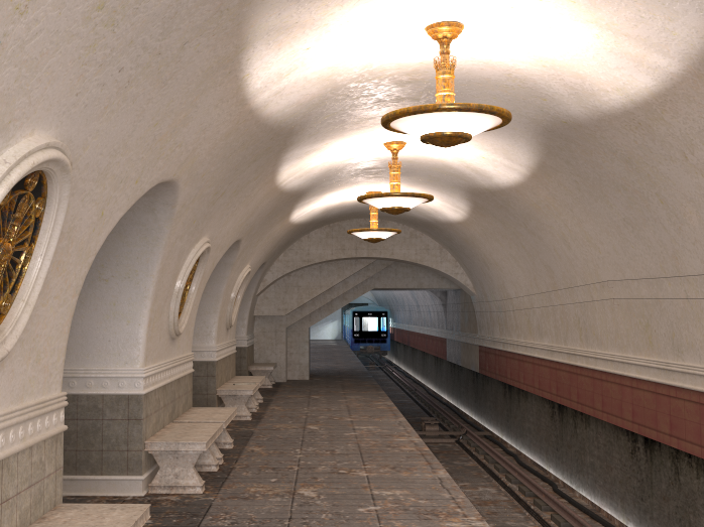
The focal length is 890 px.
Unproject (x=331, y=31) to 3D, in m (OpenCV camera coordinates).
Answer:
(-0.15, -1.72, 6.58)

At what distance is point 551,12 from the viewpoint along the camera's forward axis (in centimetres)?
657

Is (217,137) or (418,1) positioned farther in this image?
(217,137)

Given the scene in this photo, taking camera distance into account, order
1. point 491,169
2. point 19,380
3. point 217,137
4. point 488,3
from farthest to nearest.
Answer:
point 491,169 → point 217,137 → point 488,3 → point 19,380

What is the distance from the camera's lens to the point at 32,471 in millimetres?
5302

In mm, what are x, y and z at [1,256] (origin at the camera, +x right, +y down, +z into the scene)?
(-1728, -34, 4315)

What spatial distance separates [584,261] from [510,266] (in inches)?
170

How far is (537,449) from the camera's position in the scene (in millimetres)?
16744

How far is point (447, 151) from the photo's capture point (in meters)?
12.2

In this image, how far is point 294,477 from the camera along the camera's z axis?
380 inches

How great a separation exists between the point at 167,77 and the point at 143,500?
460 centimetres

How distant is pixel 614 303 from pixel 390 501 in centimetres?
473

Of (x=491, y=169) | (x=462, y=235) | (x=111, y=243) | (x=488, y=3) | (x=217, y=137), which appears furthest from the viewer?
(x=462, y=235)

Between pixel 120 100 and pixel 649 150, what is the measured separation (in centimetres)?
520

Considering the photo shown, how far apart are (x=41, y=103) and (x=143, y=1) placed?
70 cm

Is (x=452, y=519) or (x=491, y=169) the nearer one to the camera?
(x=452, y=519)

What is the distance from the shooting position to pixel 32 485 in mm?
5303

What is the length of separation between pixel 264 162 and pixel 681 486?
5.82 m

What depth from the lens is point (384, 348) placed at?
159 ft

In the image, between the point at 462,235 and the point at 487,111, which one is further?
the point at 462,235

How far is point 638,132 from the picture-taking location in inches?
320

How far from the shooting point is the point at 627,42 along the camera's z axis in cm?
666

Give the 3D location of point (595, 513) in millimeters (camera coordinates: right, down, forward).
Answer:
(3376, 3476, 12751)
